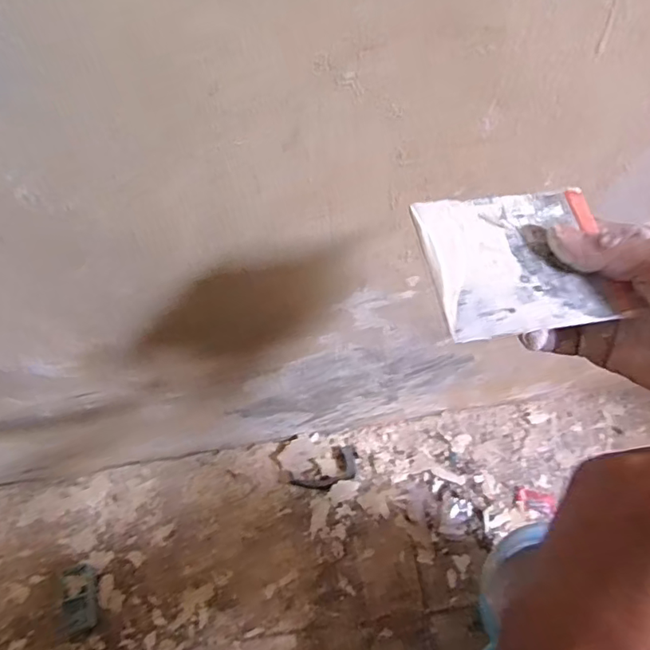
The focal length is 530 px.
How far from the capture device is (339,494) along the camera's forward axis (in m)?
0.701

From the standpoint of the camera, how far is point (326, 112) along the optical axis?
31.0 centimetres

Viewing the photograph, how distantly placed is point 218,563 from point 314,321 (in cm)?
37.2

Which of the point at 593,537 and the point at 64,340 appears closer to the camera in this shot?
the point at 593,537

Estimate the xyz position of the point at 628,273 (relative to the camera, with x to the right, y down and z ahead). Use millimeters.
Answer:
(149, -26, 263)

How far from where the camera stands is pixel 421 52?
0.947 ft

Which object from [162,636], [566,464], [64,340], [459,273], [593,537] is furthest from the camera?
[566,464]

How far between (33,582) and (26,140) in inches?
24.05

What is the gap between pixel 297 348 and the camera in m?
0.532

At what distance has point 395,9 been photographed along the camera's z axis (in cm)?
26.6

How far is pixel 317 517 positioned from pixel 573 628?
0.489 metres

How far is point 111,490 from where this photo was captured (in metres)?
0.733

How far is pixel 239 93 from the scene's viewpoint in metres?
0.291

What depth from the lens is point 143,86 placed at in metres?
0.279

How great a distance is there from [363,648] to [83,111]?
61.9 centimetres

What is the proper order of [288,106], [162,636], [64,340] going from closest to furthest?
[288,106]
[64,340]
[162,636]

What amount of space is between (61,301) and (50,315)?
0.023m

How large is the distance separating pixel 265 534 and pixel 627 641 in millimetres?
530

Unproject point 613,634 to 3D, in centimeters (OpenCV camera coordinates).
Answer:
(11.7, 12.6, 21.9)

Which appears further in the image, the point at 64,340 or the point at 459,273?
the point at 64,340

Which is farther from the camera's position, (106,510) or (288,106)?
(106,510)

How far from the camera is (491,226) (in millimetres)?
283

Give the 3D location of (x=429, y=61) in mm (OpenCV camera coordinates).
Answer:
(58, -147, 295)
